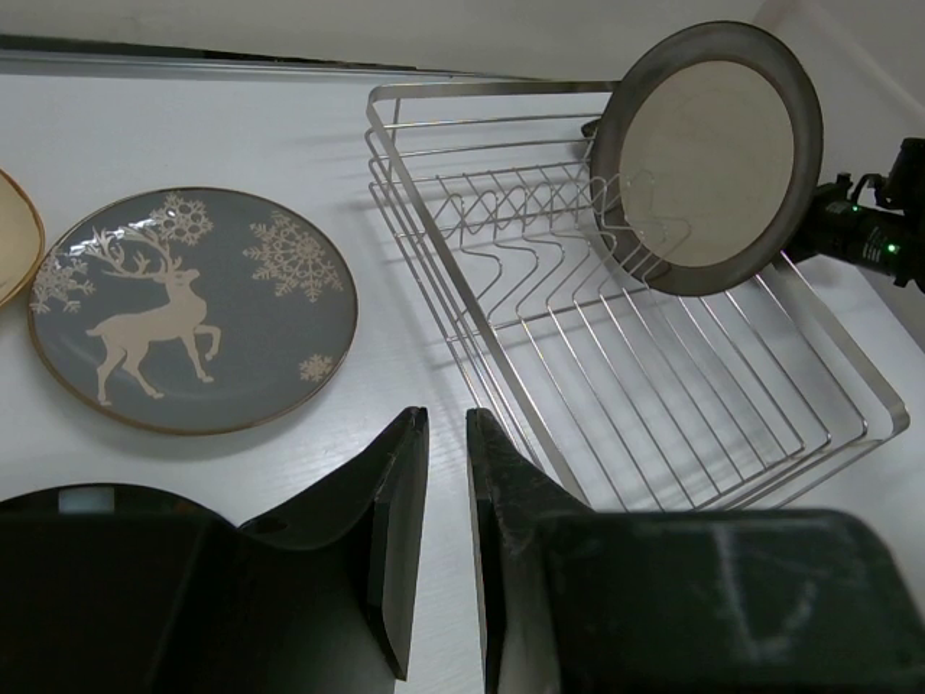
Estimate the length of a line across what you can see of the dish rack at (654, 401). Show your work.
True size ≈ 48.2 cm
Edges: (401, 86), (790, 499)
Size in pixels = sqrt((790 - 401)^2 + (499 - 86)^2) = 567 px
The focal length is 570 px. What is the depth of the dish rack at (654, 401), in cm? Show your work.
Depth = focal length * true size / size in pixels = 570 * 48.2 / 567 = 48.5 cm
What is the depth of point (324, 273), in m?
0.446
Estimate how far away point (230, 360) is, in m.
0.395
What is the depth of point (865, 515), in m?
0.508
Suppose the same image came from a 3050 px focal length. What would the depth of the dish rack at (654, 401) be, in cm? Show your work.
Depth = focal length * true size / size in pixels = 3050 * 48.2 / 567 = 259.3 cm
